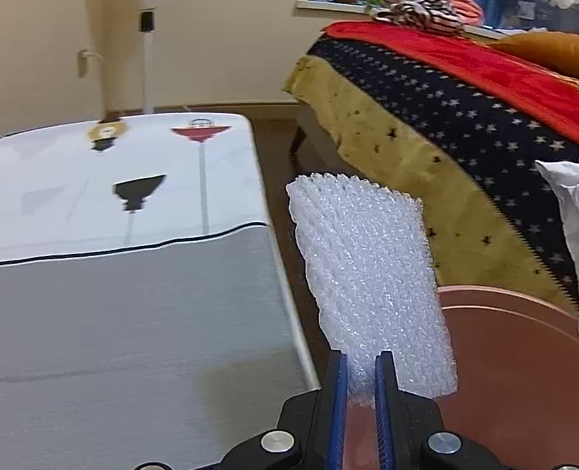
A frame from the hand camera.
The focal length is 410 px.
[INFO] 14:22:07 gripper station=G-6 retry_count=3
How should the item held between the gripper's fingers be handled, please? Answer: Grip it gently so that its air bubbles don't burst.
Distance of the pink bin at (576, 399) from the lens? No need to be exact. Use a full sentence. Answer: Looking through the camera, the pink bin at (576, 399) is about 26 cm away.
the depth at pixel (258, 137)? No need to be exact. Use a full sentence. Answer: Looking through the camera, pixel (258, 137) is about 149 cm away.
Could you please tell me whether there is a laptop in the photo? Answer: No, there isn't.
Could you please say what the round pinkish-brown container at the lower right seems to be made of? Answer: Plastic, it seems.
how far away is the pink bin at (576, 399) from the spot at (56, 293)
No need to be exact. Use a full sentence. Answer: Measured in 3D, the distance from the spot at (56, 293) to the pink bin at (576, 399) is 42 cm.
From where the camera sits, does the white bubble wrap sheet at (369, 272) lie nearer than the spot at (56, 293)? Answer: Yes
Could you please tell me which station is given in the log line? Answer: The station given in the log line is G-6.
